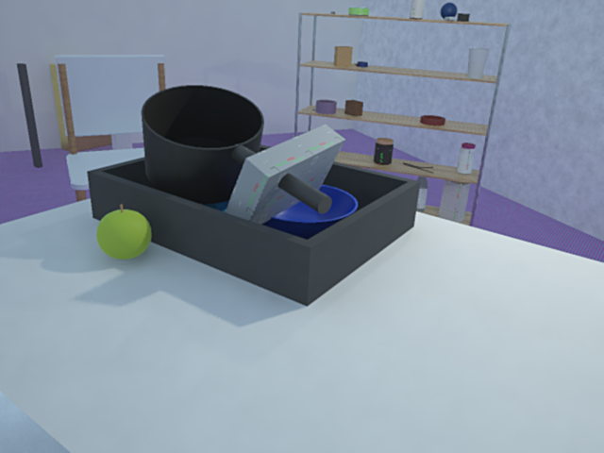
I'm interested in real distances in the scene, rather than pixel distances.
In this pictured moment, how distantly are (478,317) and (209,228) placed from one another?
338 mm

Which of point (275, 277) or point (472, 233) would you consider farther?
point (472, 233)

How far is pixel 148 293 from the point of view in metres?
0.605

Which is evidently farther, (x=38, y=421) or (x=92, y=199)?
(x=92, y=199)

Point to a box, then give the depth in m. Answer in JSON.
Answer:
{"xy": [277, 162], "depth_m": 0.621}

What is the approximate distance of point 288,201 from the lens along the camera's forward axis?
27.76 inches

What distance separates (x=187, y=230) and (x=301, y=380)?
283mm

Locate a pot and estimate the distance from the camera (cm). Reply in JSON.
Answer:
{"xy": [208, 128], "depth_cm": 83.8}

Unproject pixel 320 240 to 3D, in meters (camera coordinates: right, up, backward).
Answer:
(0.021, -0.015, -0.582)

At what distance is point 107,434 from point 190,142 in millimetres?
517

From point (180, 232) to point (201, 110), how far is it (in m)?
0.230

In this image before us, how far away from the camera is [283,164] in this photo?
62.3cm

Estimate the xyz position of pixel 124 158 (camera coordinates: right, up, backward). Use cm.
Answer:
(-73.2, 28.1, -213.4)

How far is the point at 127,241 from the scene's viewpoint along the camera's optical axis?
0.646 meters

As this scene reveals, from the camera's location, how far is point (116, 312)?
56.5 centimetres

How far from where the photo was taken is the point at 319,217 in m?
0.808

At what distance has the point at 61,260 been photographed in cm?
66.7

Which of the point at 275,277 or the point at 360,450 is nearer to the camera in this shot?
the point at 360,450

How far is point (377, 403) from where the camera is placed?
0.455m
